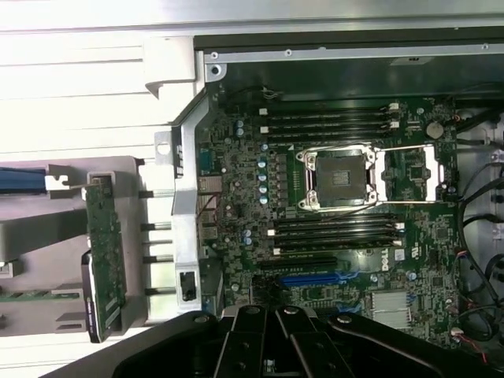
Suppose someone at the camera is told the gpu at (105, 252) is rightward of the processor socket at (342, 177). Were they told the truth?
a) no
b) yes
-> a
Within the frame, could more equal-width items be lined up side by side to the left of the gpu at (105, 252) than to its right?
a) yes
b) no
-> b
